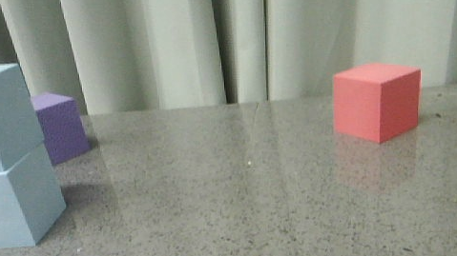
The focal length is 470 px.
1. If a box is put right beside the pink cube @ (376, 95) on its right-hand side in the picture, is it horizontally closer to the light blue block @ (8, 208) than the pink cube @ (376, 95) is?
no
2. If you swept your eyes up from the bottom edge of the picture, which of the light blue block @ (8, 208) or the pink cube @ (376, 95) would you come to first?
the light blue block
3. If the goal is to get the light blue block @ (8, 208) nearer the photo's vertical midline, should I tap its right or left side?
left
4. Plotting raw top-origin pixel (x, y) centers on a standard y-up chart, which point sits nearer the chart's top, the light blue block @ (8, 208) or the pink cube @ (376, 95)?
the light blue block
